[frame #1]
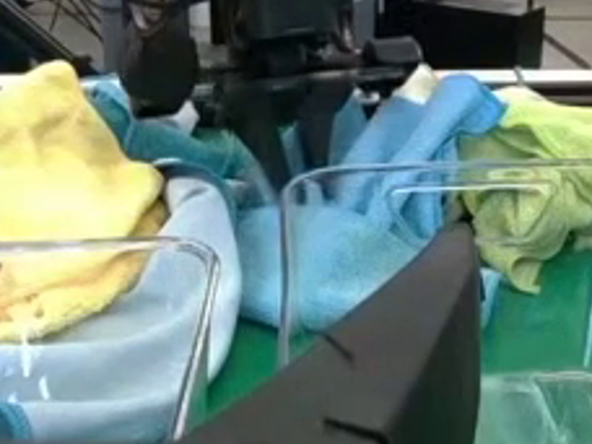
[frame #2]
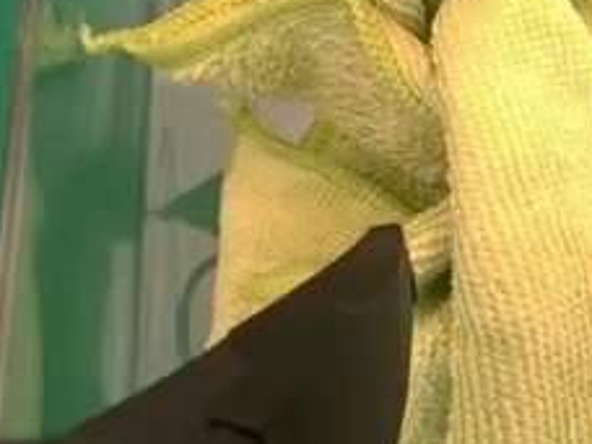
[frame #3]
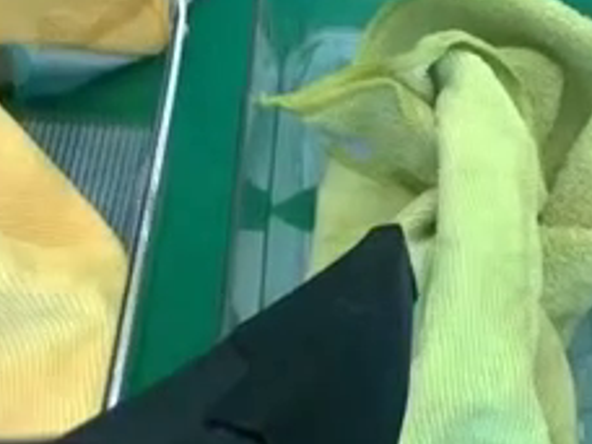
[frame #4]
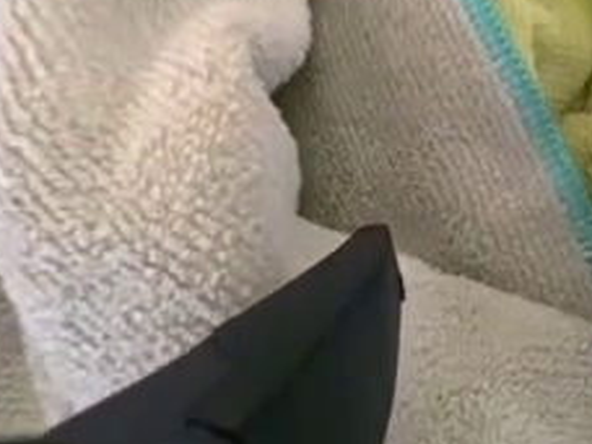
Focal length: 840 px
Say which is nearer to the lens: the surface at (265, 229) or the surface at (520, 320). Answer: surface at (265, 229)
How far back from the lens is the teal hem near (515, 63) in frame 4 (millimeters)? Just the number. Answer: 156
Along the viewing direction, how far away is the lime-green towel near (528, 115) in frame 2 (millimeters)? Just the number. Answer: 139
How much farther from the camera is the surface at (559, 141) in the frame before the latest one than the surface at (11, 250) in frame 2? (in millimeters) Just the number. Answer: 122
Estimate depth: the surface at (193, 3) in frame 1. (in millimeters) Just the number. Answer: 495
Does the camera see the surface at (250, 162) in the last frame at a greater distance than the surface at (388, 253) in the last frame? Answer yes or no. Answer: Yes.
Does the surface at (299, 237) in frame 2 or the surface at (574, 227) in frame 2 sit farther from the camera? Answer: surface at (299, 237) in frame 2
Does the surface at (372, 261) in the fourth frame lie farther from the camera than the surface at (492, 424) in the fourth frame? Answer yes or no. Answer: No.
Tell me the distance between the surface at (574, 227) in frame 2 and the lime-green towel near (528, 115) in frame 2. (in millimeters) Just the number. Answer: 21
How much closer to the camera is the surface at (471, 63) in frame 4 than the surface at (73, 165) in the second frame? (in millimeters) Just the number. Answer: 78
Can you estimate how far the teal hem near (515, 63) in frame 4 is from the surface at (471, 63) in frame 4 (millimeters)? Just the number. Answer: 9
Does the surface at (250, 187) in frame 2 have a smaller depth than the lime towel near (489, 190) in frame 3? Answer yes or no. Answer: Yes.
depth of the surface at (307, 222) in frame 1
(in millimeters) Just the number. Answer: 494
